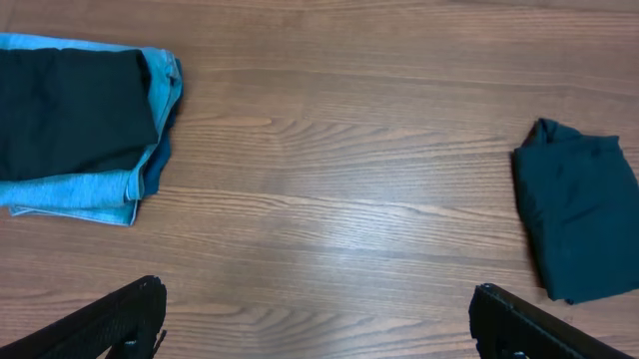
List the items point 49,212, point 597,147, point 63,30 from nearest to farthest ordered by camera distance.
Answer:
1. point 49,212
2. point 597,147
3. point 63,30

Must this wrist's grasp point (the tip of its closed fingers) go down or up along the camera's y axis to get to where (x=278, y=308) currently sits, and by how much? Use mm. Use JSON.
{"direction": "down", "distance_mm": 146}

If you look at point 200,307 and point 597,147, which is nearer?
point 200,307

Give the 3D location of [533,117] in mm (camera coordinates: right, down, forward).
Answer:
(347, -103, 525)

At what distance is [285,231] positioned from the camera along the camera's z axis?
47.8 centimetres

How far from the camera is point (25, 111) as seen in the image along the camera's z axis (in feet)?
1.302

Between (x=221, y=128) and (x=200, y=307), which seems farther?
(x=221, y=128)

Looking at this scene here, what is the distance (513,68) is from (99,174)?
2.152 ft

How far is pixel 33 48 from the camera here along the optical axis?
44.4 cm

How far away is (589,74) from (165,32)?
728mm

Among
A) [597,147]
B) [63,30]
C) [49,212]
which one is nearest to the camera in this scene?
[49,212]

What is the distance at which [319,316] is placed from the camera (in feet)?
1.481

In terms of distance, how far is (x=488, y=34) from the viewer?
0.561 meters

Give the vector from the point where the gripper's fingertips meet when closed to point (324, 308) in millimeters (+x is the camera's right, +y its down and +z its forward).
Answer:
(7, 147, 359)

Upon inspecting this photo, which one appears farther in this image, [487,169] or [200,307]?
[487,169]

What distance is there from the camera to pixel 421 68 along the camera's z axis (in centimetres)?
54.4

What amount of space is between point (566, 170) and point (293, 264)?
0.438m

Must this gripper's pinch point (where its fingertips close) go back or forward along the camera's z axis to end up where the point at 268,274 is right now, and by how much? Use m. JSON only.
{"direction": "forward", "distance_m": 0.369}

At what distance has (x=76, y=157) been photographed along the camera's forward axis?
396 millimetres

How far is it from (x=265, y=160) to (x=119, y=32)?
13.76 inches

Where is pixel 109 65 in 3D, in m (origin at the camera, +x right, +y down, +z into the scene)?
(-0.262, -0.142, 0.398)

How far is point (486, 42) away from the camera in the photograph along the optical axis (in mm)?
557

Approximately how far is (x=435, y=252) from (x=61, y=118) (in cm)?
52.9

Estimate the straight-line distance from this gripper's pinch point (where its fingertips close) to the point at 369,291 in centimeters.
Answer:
39.2

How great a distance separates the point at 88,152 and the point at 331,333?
0.393 metres

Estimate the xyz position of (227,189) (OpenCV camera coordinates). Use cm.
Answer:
(-14.2, 1.5, 49.2)

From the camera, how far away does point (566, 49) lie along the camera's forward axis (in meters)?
0.555
